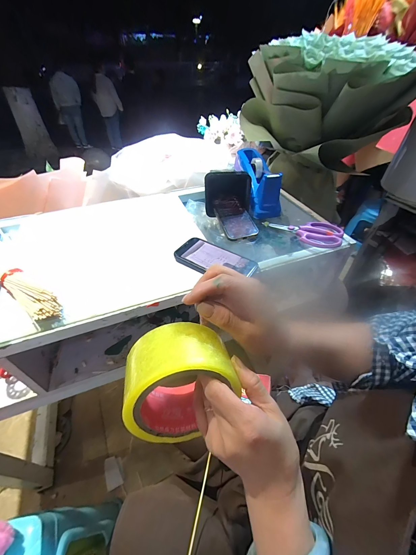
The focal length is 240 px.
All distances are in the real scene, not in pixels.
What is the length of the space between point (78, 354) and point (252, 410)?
0.455 m

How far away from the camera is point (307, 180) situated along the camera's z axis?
81.0 cm

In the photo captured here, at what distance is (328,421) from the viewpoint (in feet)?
0.897

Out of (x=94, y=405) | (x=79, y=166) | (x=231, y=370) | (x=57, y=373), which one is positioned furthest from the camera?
(x=94, y=405)

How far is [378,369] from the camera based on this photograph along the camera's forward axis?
0.252 m

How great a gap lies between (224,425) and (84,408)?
1.088 m

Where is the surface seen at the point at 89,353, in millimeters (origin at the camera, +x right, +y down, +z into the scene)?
(-255, 163, 518)

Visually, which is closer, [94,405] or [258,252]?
[258,252]

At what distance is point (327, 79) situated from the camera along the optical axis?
1.756ft

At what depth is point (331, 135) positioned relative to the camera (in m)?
0.642

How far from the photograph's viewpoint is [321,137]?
649 millimetres

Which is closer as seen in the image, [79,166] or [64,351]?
[64,351]

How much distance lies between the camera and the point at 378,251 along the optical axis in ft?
2.621

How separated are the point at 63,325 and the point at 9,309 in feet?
0.299

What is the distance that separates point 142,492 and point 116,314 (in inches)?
12.44

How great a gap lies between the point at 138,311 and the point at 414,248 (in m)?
0.902

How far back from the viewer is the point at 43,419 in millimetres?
869

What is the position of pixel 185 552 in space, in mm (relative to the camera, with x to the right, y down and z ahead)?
(-34, 415, 362)

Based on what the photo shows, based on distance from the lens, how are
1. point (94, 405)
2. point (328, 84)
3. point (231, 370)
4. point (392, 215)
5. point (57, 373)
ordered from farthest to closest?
point (94, 405)
point (392, 215)
point (328, 84)
point (57, 373)
point (231, 370)

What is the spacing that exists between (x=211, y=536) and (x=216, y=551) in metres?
0.017

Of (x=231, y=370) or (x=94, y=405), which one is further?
(x=94, y=405)

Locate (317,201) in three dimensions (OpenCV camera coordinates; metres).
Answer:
(0.394, -0.273, 0.866)

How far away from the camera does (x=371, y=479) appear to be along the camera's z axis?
188 millimetres
